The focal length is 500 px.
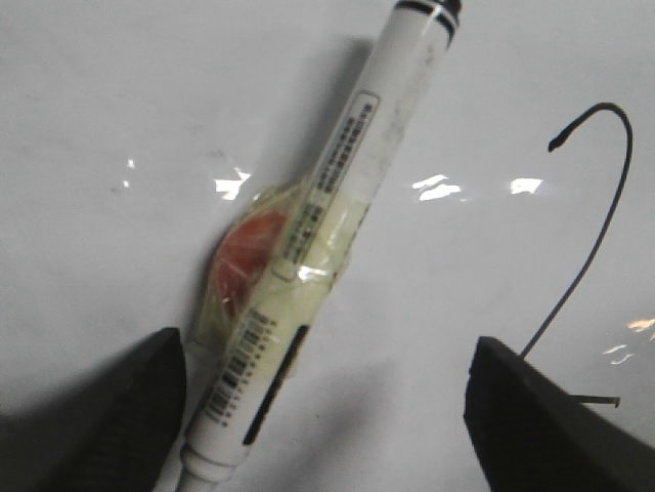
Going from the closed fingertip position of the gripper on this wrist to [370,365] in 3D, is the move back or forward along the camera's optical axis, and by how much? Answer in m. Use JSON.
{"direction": "forward", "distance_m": 0.026}

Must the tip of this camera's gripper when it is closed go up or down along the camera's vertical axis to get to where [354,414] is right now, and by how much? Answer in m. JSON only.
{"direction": "down", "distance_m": 0.021}

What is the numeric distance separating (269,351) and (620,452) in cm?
6.2

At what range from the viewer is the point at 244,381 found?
10.3cm

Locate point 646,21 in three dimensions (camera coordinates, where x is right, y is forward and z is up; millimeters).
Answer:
(96, 154, 62)

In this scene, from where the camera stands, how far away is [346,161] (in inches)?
3.97

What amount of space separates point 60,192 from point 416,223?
0.086 m

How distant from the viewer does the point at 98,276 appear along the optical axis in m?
0.109

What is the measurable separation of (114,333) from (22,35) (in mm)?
62

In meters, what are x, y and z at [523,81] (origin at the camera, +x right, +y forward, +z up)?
(0.054, 0.141, 0.040)

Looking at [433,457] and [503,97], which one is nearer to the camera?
[503,97]

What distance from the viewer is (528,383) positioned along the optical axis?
0.299 ft

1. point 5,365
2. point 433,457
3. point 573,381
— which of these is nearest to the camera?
point 5,365

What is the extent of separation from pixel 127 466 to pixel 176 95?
71mm

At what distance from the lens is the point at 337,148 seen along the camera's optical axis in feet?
0.335

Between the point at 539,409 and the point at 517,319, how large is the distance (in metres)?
0.083

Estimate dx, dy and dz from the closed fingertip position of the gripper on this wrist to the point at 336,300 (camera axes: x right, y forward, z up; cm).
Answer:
(0.3, 1.7, 1.3)

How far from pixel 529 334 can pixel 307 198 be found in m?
0.103

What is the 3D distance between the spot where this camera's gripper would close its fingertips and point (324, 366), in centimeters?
2.1

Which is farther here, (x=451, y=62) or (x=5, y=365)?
(x=451, y=62)

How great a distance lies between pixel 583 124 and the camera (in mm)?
155

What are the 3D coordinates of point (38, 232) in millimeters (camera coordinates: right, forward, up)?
(-58, 102, -1)

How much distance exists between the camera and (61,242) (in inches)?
4.11

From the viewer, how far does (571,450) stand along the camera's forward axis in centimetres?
7.4

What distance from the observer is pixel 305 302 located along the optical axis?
0.102m

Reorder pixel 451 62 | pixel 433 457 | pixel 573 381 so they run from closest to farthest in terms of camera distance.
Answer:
pixel 451 62, pixel 433 457, pixel 573 381

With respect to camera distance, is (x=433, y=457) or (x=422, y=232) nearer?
(x=422, y=232)
